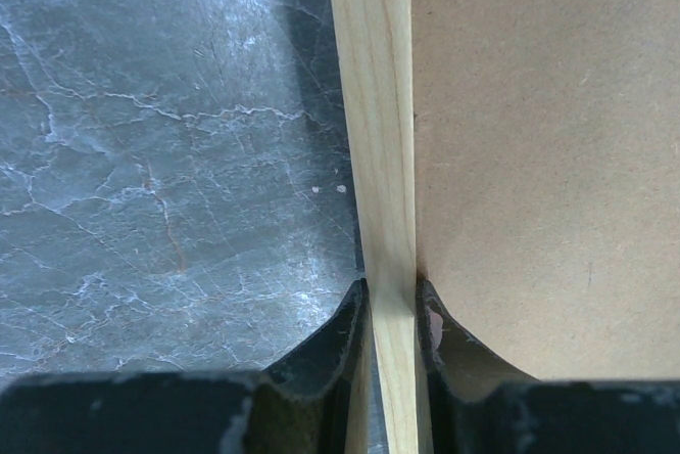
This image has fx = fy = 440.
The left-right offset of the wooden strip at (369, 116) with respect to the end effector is 0.5 centimetres left.
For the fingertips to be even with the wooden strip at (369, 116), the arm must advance 1.0 centimetres.
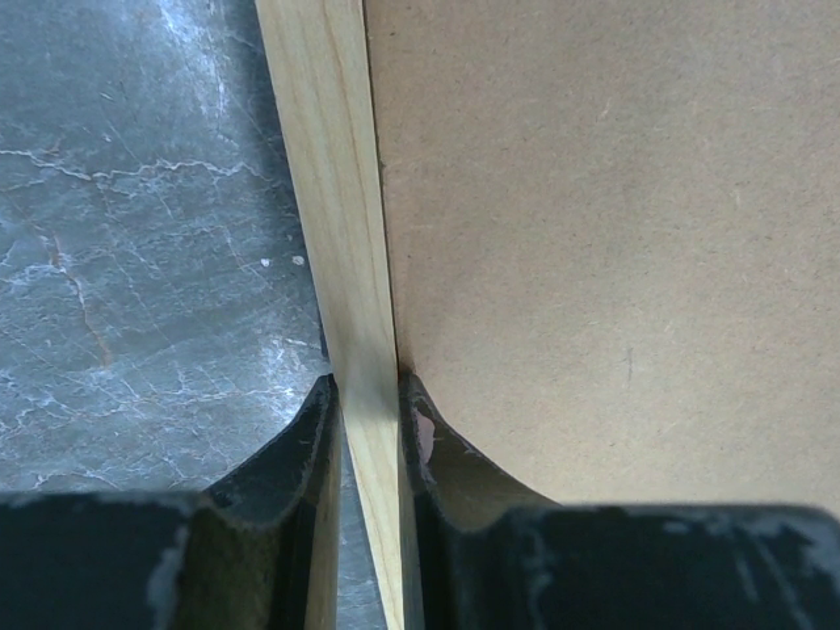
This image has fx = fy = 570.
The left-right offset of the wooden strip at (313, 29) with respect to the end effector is 0.8 centimetres left.
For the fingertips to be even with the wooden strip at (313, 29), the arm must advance 1.2 centimetres.
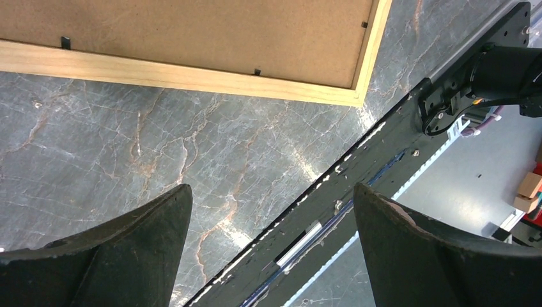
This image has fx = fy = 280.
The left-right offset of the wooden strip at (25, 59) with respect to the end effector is 13.5 centimetres left.
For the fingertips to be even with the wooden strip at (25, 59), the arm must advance 5.7 centimetres.
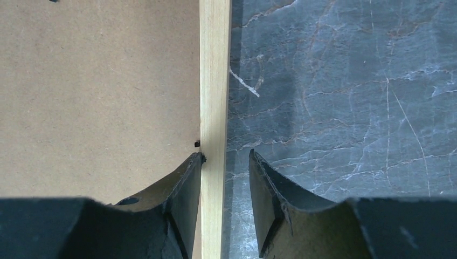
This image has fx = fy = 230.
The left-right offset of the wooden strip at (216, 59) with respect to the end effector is 0.5 centimetres left.
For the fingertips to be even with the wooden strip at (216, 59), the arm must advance 3.1 centimetres.
